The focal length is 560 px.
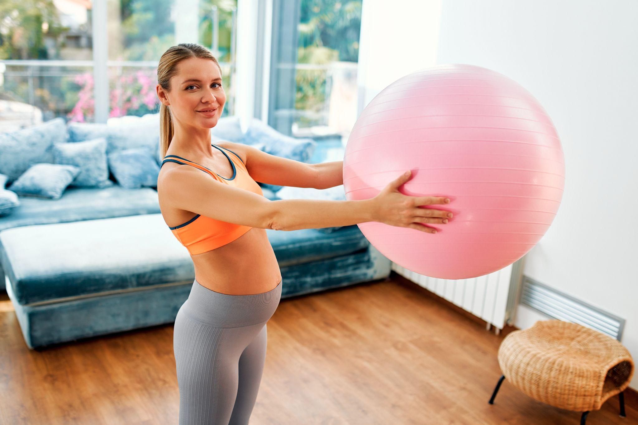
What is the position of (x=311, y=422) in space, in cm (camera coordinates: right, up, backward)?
(-3, -87, -232)

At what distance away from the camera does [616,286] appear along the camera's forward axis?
2.54 metres

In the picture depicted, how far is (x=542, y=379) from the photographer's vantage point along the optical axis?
223cm

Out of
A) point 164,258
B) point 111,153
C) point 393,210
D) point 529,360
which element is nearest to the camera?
point 393,210

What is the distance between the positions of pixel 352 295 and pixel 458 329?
701mm

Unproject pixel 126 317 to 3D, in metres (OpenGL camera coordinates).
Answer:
(-0.97, -0.53, -2.84)

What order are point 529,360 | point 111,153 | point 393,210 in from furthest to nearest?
1. point 111,153
2. point 529,360
3. point 393,210

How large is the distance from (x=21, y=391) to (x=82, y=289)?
505 mm

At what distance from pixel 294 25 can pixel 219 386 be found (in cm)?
367

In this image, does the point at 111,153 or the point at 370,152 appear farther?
the point at 111,153

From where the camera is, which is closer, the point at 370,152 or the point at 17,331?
the point at 370,152

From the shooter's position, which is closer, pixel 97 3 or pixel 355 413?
pixel 355 413

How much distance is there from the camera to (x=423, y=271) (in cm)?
122

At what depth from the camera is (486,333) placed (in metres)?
3.15

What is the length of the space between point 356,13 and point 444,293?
6.69 feet

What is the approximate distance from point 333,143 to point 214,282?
305 centimetres

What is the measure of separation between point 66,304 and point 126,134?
171 centimetres

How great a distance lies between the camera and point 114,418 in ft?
7.44

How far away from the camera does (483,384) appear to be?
2.66 meters

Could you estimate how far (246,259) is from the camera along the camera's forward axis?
140cm

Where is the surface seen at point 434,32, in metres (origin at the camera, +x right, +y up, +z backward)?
(0.68, 1.06, -3.29)

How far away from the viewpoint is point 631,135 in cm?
239

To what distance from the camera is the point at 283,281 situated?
3.26 metres
